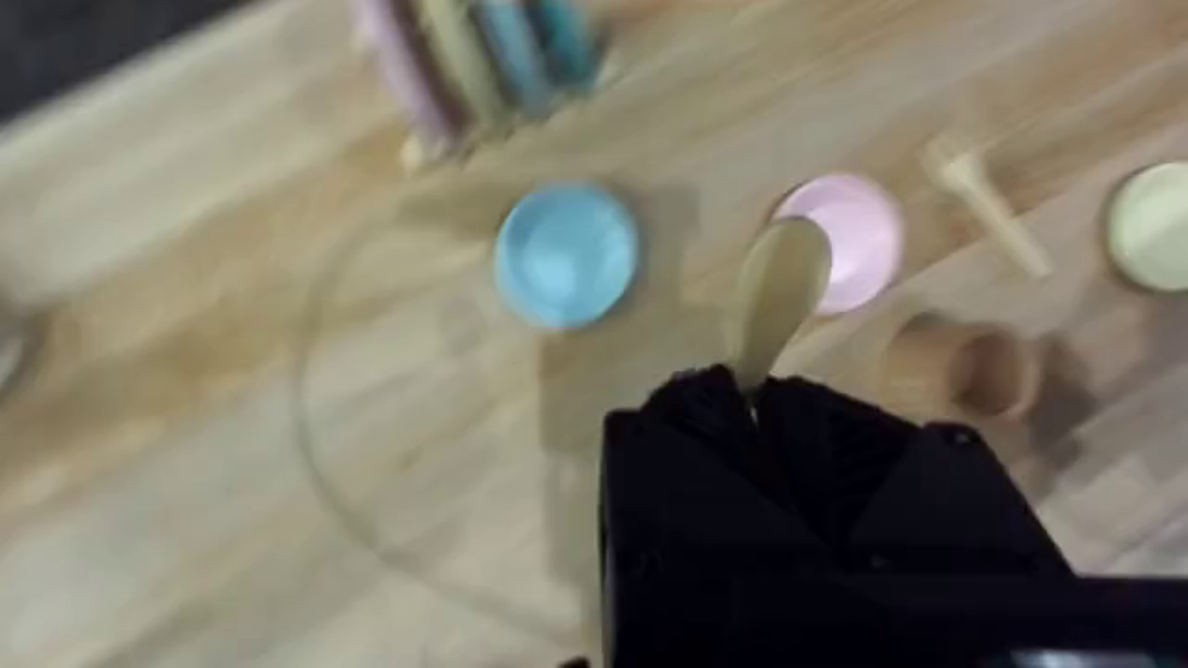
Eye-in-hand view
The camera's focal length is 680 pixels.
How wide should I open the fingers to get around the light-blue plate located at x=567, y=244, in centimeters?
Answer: 8 cm.
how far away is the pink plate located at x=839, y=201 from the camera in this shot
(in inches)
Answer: 16 in.
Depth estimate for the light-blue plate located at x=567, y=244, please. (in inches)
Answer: 15 in.
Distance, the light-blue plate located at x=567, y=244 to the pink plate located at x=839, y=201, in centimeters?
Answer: 16 cm.
